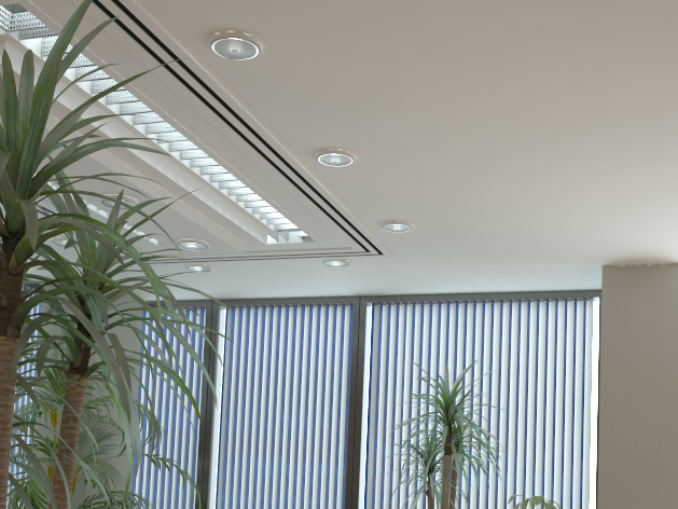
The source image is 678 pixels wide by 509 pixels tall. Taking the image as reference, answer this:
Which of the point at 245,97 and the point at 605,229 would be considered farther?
the point at 605,229

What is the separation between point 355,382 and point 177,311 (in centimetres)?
207

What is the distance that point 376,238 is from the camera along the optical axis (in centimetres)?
704

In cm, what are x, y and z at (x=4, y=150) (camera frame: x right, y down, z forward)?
(-61, -19, 182)

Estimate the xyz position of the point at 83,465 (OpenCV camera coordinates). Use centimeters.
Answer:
(-55, 45, 201)

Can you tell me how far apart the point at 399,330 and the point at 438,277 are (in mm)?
959

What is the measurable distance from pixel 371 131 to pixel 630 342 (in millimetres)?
3256

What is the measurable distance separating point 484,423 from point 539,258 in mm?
1805

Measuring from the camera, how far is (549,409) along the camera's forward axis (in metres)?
8.23

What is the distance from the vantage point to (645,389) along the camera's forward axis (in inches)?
280

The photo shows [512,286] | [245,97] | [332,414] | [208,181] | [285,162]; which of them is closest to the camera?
[245,97]

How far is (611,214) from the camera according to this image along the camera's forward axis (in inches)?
245

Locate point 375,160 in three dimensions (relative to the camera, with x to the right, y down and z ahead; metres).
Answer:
(0.21, -0.52, 5.49)

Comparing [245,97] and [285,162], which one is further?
[285,162]

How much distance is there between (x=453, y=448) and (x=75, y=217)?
5.81 meters

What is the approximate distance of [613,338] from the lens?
7.29 meters

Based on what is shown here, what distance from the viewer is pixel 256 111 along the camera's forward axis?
492 cm

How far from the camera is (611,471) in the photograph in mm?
7031

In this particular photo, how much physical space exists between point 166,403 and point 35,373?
4.21ft

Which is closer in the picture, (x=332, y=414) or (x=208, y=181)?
(x=208, y=181)

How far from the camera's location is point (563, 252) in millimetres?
7166

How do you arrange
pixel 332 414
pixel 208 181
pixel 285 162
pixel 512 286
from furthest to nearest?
pixel 332 414 > pixel 512 286 > pixel 208 181 > pixel 285 162

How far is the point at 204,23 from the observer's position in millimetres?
4085
